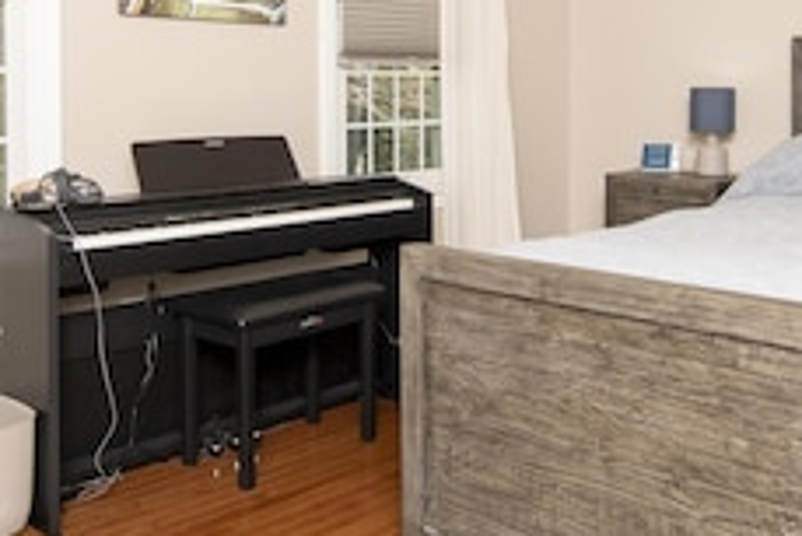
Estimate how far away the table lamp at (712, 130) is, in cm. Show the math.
Opposite edges: (711, 85), (711, 175)
True size ≈ 38.7 cm
Size in the image = 175 - 85 = 90 px
Focal length ≈ 1050 px
Distance = focal length · true size / size in the image = 1050 · 38.7 / 90 = 451.5 cm
